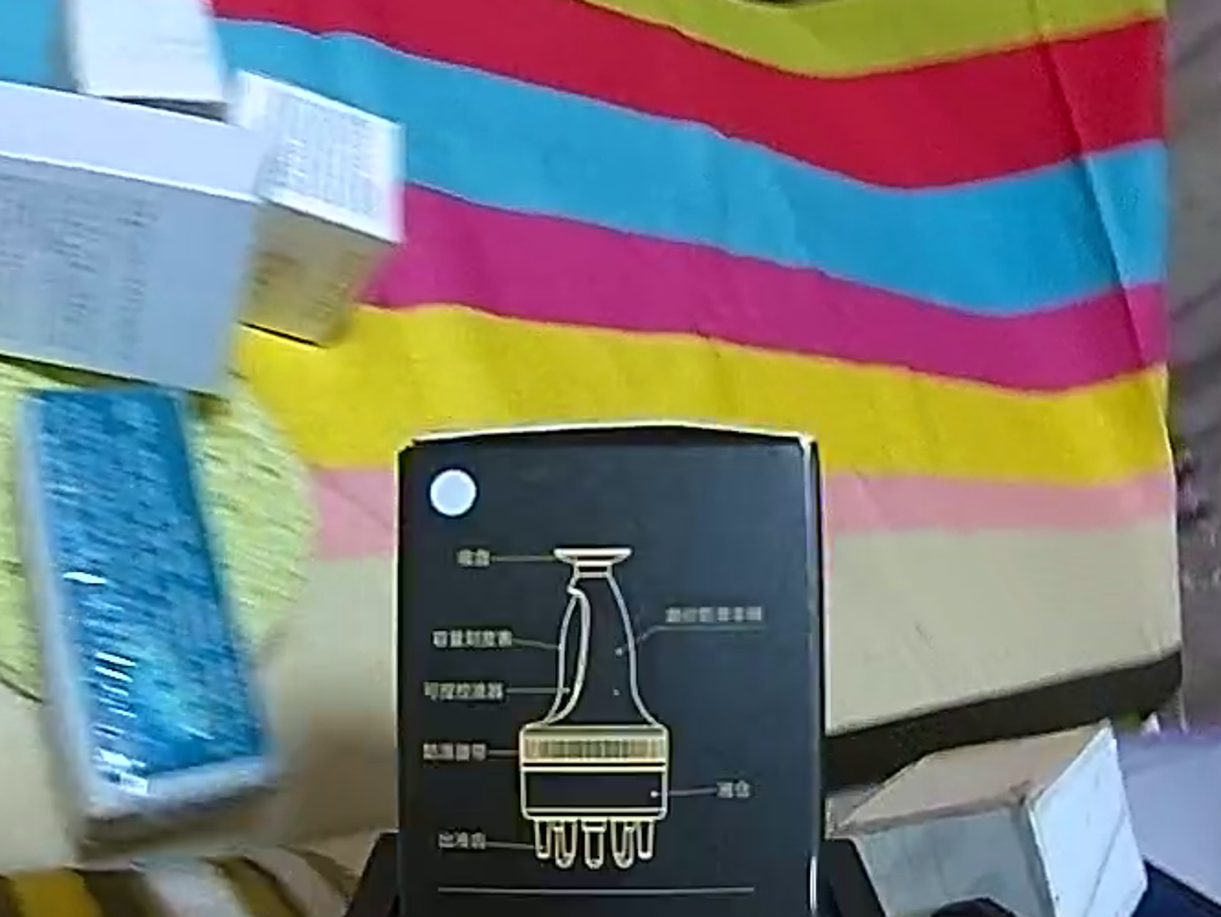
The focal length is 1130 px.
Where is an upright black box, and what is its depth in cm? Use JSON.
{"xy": [611, 862], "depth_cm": 9.5}
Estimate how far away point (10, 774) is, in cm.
17.3
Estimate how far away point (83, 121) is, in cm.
17.6
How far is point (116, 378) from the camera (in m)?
0.196
